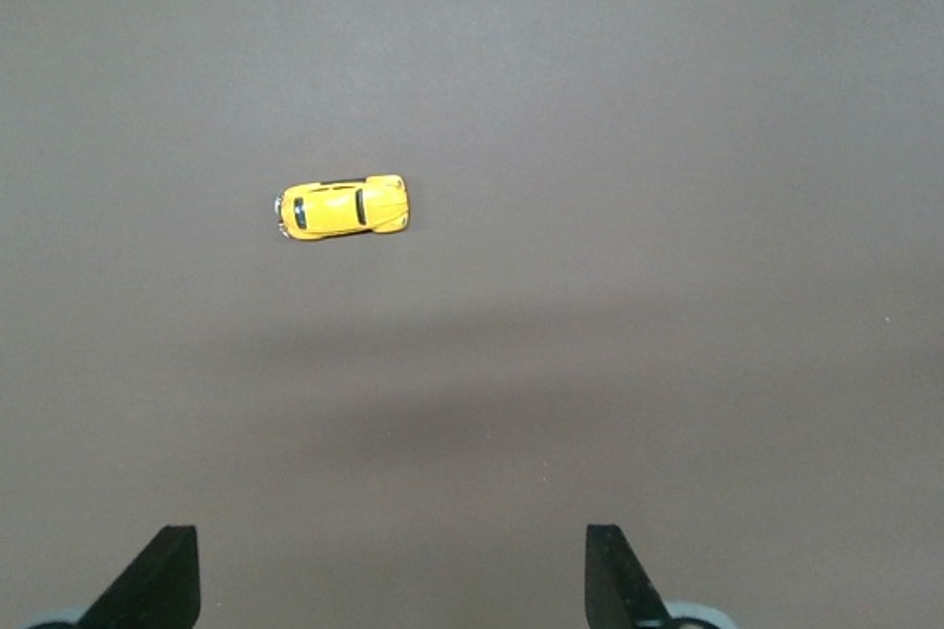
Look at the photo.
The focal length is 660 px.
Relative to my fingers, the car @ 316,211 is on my left.
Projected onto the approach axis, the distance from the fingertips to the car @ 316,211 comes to 38 centimeters.
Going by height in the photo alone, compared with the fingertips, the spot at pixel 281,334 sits higher.
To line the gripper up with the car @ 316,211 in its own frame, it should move 9 centimeters to the left and 9 centimeters up.
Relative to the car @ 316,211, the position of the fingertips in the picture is lower.
